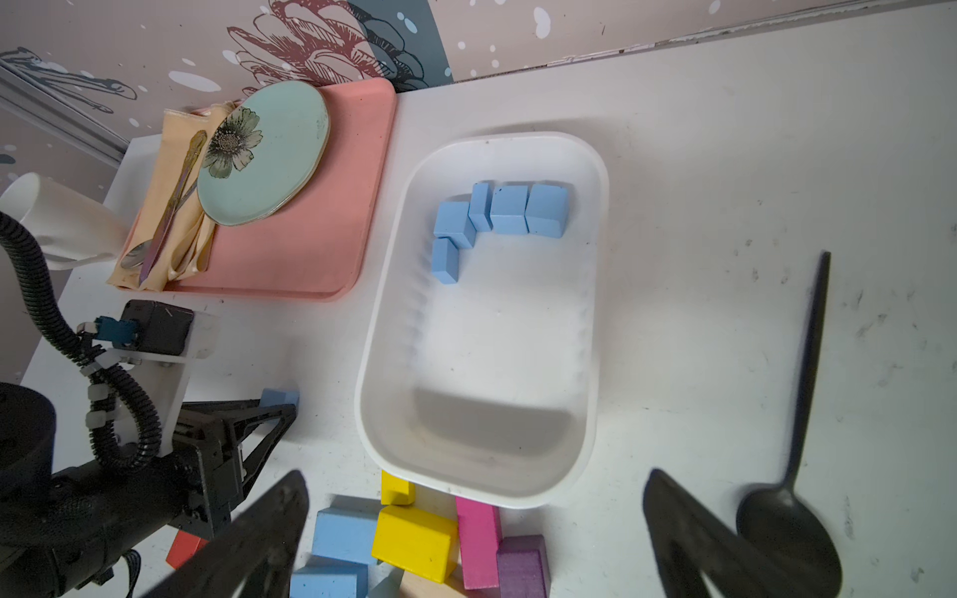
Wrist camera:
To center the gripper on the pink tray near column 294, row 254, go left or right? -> left
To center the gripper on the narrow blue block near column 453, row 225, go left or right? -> left
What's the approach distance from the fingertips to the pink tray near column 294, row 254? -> 296 mm
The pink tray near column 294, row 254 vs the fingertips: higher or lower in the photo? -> higher
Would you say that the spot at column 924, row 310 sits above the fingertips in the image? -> yes
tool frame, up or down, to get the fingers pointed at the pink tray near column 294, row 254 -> down
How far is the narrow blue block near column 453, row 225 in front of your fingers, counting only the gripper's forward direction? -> 229 mm
